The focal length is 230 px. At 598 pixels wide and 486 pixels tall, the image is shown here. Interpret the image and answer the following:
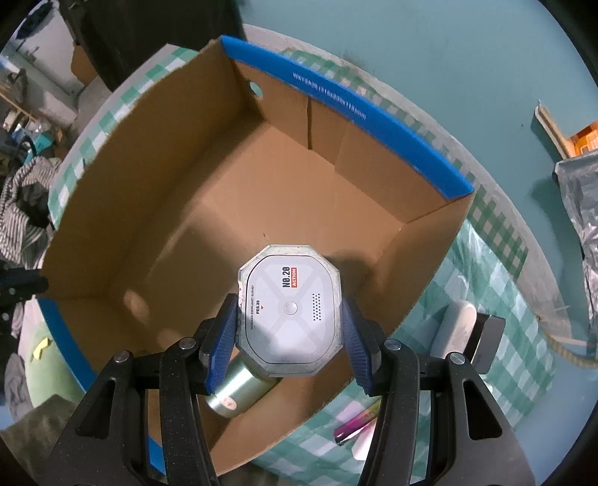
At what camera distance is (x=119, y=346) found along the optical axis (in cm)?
17.7

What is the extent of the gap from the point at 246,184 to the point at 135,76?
13.68 inches

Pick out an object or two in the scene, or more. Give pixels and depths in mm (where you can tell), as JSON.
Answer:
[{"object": "dark oblong case", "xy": [489, 344]}, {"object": "open cardboard box", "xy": [232, 209], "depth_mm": 221}, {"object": "pink-gold battery", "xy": [357, 426], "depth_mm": 172}]

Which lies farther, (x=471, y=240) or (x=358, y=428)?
(x=471, y=240)

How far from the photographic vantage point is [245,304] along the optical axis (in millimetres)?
106

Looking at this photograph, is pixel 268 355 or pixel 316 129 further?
pixel 316 129

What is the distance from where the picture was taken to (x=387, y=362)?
0.068 meters

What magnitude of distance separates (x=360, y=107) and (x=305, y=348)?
137 mm

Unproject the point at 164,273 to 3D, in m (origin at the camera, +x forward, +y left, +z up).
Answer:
(0.217, 0.133, -0.034)

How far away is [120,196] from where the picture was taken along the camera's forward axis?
0.169m

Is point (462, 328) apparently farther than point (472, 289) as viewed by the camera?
No

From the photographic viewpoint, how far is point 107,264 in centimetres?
20.1

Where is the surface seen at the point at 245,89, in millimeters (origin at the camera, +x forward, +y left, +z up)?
(197, 45, 156)

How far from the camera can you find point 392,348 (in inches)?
2.78

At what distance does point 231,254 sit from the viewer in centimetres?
21.6

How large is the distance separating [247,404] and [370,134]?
0.234 metres

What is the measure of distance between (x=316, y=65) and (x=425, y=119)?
1.282 feet

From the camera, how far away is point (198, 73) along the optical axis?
0.144 metres
